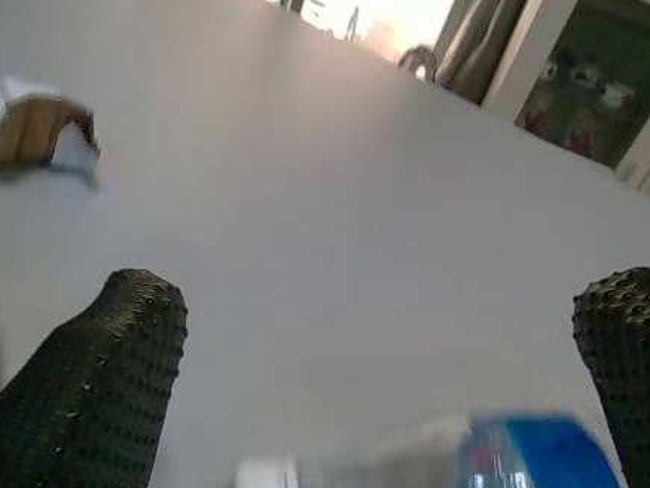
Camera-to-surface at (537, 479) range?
5.6 in

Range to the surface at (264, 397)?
7.7 in

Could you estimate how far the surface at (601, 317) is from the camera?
3.6 in

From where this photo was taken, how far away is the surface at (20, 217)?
9.2 in

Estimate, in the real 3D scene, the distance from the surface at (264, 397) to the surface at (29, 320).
3.1 in

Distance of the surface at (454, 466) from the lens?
6.2 in

